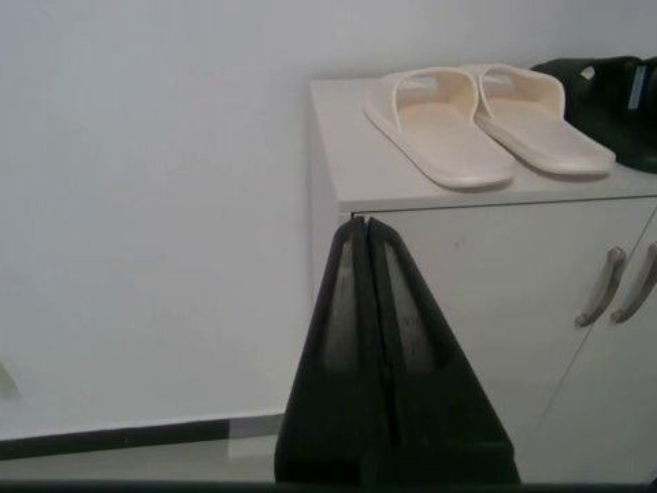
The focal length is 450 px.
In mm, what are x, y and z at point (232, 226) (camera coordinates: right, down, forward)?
(-135, -28, 617)

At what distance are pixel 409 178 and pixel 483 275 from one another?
0.347 feet

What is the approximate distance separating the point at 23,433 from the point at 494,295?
88.9 cm

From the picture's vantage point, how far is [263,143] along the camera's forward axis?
22.00 inches

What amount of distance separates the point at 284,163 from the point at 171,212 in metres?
0.166

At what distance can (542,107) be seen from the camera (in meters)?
0.392

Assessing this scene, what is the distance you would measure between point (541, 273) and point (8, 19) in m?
0.571

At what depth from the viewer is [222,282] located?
0.668 metres

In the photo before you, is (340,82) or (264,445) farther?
(264,445)

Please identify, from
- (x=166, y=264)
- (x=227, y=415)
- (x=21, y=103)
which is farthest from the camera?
(x=227, y=415)

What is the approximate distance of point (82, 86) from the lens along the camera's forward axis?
0.495 meters

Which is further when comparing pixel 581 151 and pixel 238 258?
pixel 238 258

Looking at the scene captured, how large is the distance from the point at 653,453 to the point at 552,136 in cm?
55.3

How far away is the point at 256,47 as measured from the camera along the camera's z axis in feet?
1.637

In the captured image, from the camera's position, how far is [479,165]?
0.310 metres

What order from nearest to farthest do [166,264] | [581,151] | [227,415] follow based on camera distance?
[581,151] < [166,264] < [227,415]

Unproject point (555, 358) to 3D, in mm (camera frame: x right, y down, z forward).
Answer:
(227, 112, 441)

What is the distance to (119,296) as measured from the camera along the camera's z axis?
0.660m

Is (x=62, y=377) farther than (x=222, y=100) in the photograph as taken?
Yes

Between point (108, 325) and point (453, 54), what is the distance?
62.7 centimetres

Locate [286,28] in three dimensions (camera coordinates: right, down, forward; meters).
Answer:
(-0.047, -0.243, 0.493)

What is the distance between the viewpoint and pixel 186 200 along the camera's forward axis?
0.589 m

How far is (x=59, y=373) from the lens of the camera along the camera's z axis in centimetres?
73.3
